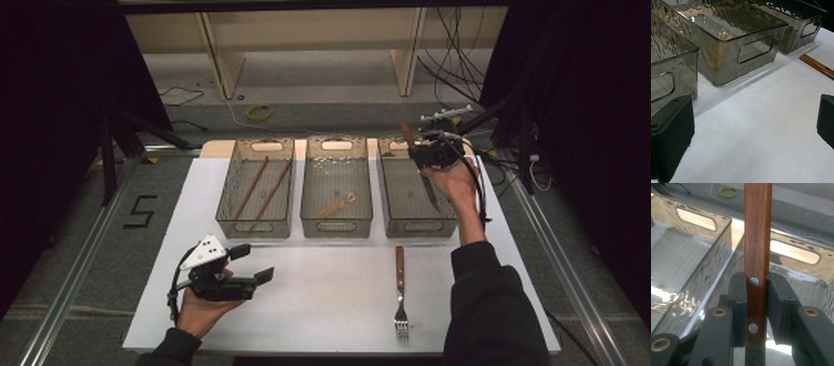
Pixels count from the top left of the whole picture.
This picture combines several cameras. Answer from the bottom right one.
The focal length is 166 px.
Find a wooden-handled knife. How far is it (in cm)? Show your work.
Pixel: (757, 252)
Edges: (745, 274), (767, 274)
Apparent size = 767 − 745 = 22 px
True size ≈ 1.2 cm
Distance = focal length × true size / apparent size = 166 × 1.2 / 22 = 9.1 cm
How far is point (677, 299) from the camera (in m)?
0.194
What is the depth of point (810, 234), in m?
1.379
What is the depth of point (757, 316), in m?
0.086
